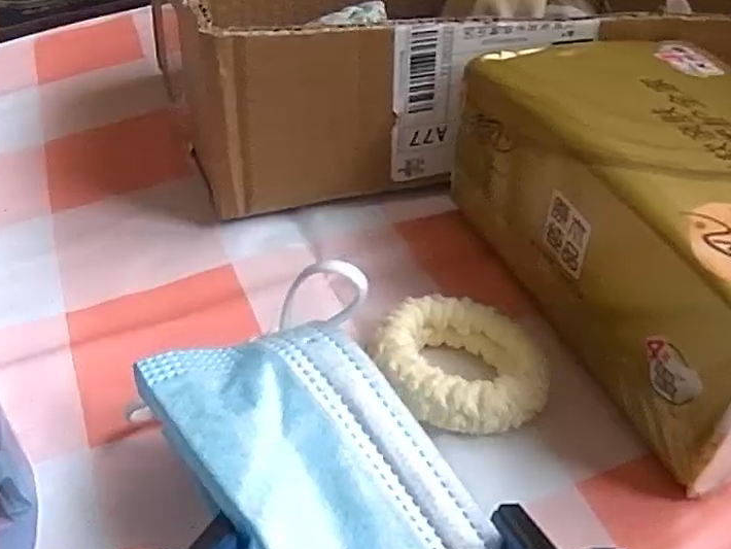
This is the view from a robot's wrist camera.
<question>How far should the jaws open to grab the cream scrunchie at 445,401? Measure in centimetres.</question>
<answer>4.7 centimetres or so.</answer>
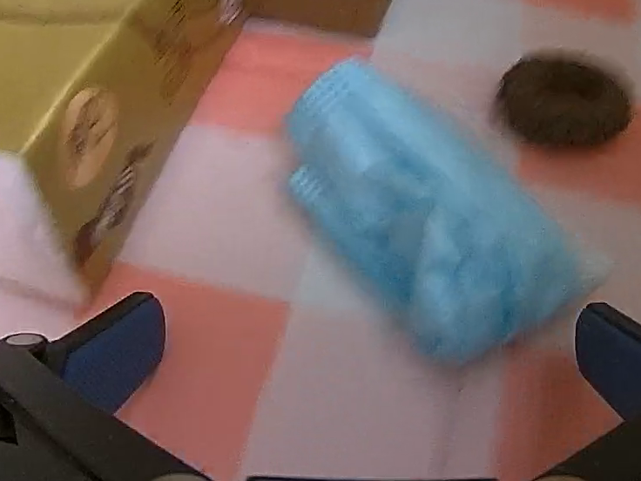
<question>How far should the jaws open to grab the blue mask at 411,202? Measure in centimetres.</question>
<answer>4.5 centimetres or so.</answer>
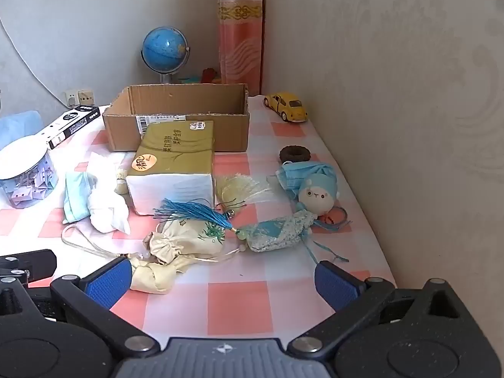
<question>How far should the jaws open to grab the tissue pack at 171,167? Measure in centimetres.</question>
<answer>9.3 centimetres or so.</answer>
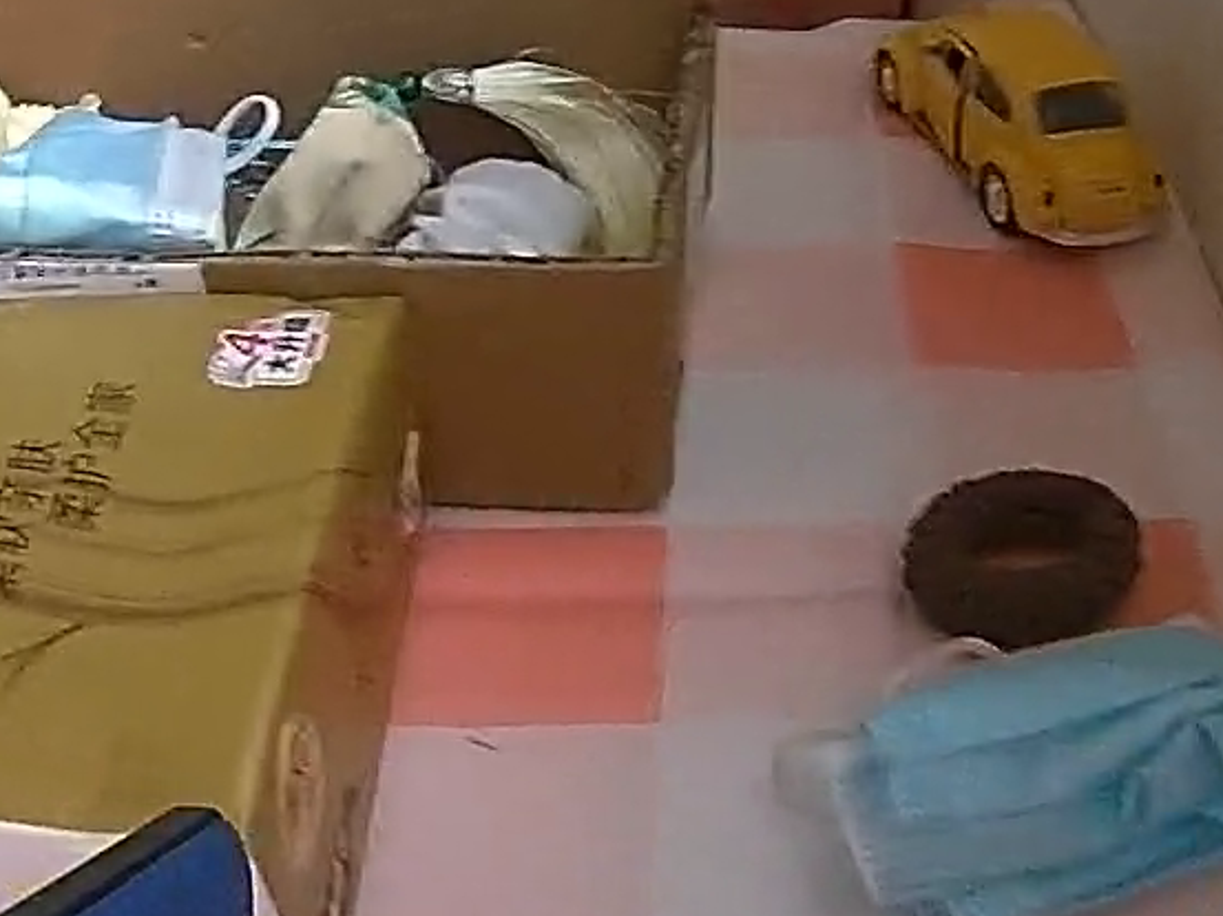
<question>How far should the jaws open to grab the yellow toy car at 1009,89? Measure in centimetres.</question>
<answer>5.1 centimetres or so.</answer>
